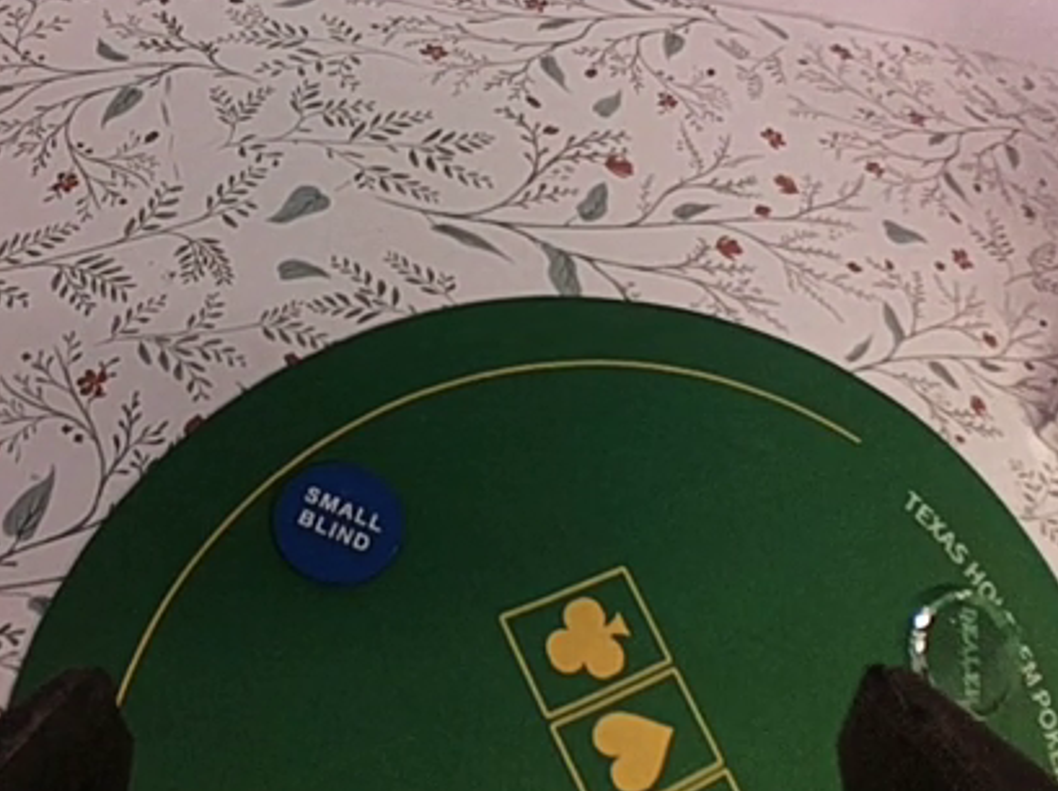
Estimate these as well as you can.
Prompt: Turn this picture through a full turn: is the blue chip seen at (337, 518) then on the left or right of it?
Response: left

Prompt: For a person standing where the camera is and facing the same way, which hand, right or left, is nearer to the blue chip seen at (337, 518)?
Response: left

